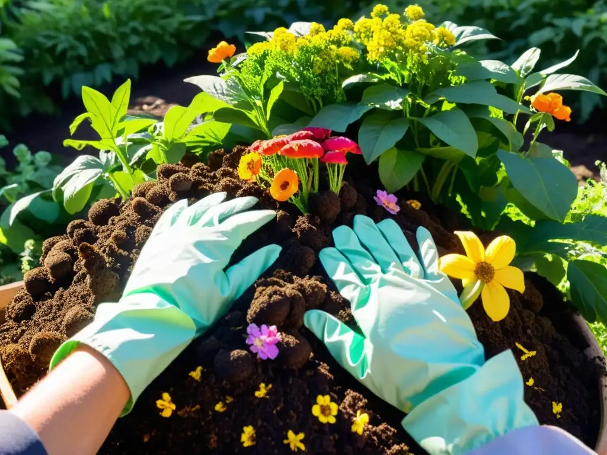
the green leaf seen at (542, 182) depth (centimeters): 91.7
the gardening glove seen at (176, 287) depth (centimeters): 77.9
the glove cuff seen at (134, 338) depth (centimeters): 72.3
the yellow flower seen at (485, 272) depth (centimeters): 81.1
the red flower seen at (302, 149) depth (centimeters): 82.1
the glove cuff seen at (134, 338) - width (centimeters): 12.3
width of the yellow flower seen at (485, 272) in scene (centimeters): 6.9
